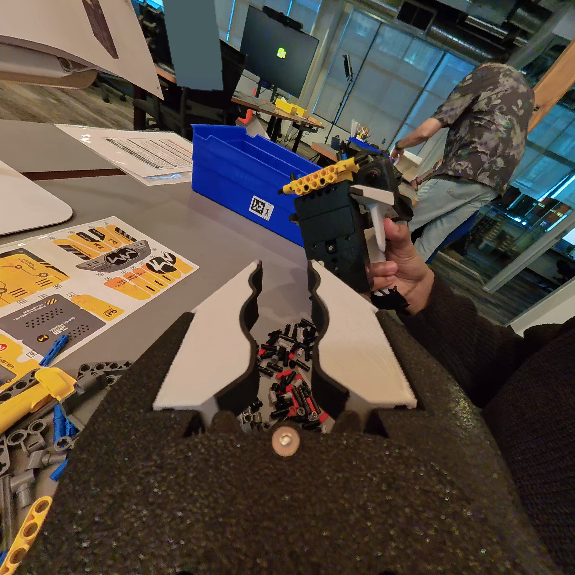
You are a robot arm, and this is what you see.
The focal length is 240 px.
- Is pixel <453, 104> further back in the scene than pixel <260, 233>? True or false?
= True.
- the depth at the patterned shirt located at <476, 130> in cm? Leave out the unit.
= 130.7
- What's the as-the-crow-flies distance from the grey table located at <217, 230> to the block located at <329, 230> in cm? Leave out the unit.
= 21.2
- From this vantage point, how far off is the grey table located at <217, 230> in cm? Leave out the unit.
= 37.6
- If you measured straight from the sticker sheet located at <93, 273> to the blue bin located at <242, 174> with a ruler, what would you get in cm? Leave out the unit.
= 26.3
